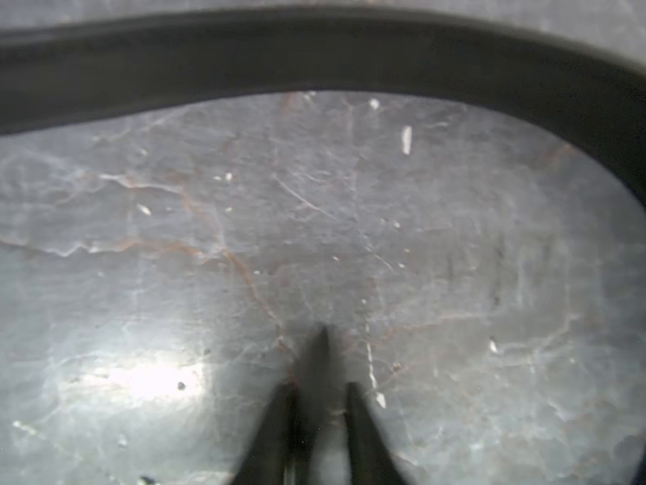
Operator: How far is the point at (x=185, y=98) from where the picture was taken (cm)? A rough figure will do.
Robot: 9 centimeters
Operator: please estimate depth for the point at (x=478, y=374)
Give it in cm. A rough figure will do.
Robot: 9 centimeters
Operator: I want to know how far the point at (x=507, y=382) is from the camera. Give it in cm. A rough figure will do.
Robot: 9 centimeters
